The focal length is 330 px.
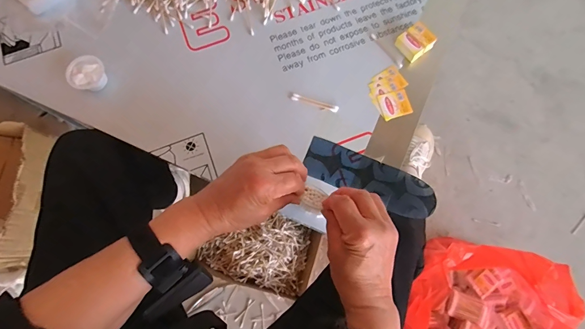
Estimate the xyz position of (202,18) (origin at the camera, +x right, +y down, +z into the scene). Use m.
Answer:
(-0.147, -0.238, 0.530)

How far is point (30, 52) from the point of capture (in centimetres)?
51.9

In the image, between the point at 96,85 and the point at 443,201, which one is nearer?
the point at 96,85

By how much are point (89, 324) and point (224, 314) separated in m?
0.617

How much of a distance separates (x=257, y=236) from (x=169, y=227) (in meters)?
0.513

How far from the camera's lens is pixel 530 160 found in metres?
0.917

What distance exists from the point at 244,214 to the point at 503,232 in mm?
827

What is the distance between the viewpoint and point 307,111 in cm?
49.0

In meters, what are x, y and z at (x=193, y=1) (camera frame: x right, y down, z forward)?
(-0.161, -0.266, 0.530)

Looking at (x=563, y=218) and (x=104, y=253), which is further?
(x=563, y=218)

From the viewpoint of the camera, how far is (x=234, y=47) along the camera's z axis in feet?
1.695

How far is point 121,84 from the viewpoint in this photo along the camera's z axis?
0.504 m

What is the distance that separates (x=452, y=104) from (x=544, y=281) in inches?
23.35

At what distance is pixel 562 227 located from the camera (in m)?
0.875

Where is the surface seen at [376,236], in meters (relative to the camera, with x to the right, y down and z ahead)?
(0.079, 0.068, 0.307)

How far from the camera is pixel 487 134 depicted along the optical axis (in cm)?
94.7

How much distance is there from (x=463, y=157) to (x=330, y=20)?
63.1 cm

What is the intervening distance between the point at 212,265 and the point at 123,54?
556 mm

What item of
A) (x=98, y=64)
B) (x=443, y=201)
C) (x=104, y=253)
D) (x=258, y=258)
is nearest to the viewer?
(x=104, y=253)

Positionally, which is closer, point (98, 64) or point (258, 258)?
point (98, 64)

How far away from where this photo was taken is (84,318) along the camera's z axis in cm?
27.2

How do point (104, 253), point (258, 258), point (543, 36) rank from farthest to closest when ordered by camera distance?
point (543, 36)
point (258, 258)
point (104, 253)

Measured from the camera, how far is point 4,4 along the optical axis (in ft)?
1.766
